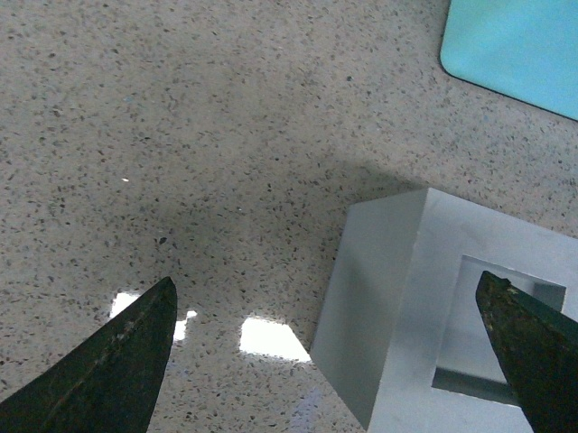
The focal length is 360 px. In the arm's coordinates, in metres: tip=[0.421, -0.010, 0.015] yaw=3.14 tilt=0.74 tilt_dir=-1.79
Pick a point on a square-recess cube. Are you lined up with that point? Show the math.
Square-recess cube: pixel (402, 349)
Spot straight below the gripper: (269, 289)
Error right in the image: about 0.034 m
Error up in the image: about -0.020 m
Image right, in the arm's axes = (cos(yaw), sin(yaw)) = (cos(3.14), sin(3.14)) = (-1.000, 0.002)
Image up, in the arm's axes = (-sin(yaw), cos(yaw)) = (-0.002, -1.000)
Move = error right * image right + error up * image up = 0.034 * (-1.000, 0.002) + (-0.020) * (-0.002, -1.000) = (-0.034, 0.020) m
Goal = tip + move = (0.421, -0.010) + (-0.034, 0.020) = (0.387, 0.010) m
Distance to move = sqrt((-0.034)^2 + 0.020^2) = 0.039 m
Lined up (within 0.02 m)? 0.039 >= 0.02, so no
